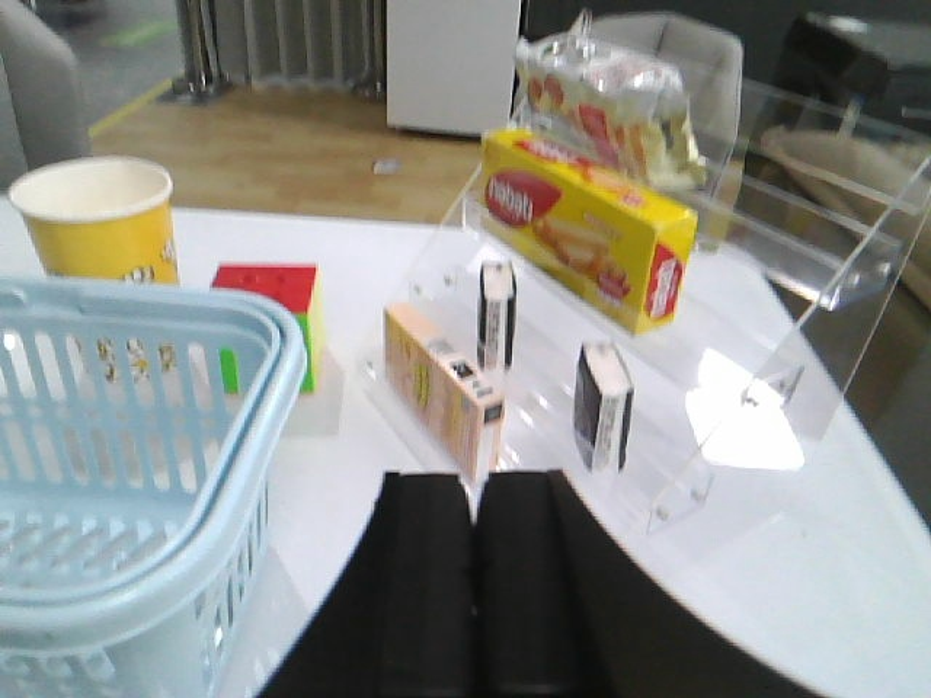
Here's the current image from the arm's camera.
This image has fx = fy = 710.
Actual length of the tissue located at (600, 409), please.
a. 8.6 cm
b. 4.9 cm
a
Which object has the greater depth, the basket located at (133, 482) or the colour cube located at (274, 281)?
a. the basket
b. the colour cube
b
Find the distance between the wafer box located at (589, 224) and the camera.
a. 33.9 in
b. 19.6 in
b
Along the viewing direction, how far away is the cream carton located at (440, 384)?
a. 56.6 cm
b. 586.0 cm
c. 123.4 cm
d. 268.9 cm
a
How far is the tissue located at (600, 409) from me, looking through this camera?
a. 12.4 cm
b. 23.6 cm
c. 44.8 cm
c
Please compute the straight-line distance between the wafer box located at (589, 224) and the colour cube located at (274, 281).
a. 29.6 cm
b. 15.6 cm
a
